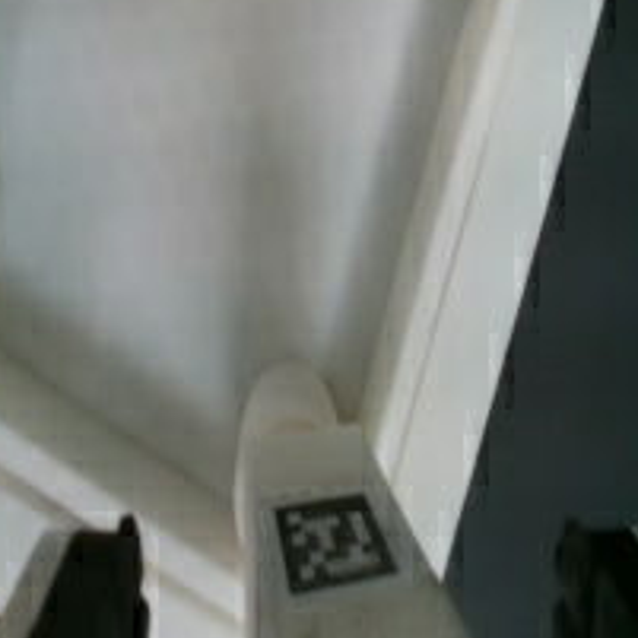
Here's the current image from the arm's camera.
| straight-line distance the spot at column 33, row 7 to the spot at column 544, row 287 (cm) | 17.0 |
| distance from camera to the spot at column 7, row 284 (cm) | 15.4 |
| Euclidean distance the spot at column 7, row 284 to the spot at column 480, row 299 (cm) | 14.2 |
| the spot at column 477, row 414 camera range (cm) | 14.5 |
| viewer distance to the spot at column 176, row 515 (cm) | 14.8 |
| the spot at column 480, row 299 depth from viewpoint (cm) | 14.2 |
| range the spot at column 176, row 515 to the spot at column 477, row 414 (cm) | 9.0 |
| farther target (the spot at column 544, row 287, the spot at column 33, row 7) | spot at column 544, row 287 |
